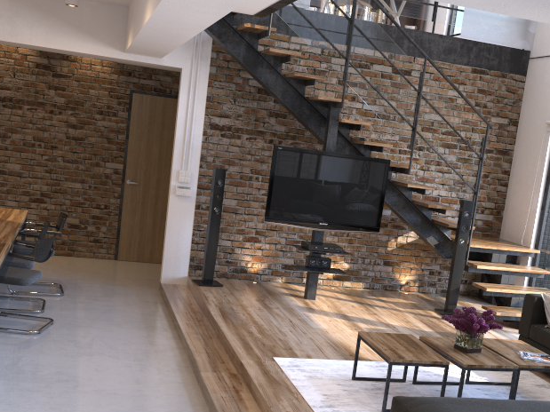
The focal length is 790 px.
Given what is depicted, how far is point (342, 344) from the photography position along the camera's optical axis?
6.34m

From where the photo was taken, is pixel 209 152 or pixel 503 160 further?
pixel 503 160

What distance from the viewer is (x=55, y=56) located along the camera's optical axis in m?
9.67

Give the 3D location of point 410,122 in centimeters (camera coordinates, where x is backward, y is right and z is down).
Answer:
(-788, 136, -84)

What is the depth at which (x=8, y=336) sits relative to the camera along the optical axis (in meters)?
6.23

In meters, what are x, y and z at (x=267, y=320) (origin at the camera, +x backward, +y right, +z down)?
(-6.91, -0.07, 1.01)

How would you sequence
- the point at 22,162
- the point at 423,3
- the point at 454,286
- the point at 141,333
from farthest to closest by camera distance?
the point at 22,162 > the point at 423,3 > the point at 454,286 > the point at 141,333

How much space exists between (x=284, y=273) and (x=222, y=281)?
2.46ft

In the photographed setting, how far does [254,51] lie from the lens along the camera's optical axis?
7957 mm

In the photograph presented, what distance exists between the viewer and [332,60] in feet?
25.0

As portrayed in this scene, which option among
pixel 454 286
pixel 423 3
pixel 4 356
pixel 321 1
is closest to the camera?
pixel 4 356

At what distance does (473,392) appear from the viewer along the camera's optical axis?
541 centimetres

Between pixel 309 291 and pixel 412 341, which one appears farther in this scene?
pixel 309 291

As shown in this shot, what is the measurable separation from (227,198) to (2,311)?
2625 mm

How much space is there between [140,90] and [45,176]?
155cm

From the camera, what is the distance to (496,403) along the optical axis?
4.00 m

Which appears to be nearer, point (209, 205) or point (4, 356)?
point (4, 356)

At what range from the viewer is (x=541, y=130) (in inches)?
343

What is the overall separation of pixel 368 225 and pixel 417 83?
148 cm

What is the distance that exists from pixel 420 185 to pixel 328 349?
2.64m

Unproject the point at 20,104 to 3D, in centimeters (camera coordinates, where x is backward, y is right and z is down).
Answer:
(-964, -299, -119)

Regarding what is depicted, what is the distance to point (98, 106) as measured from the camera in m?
9.83

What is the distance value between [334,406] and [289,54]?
3.89m
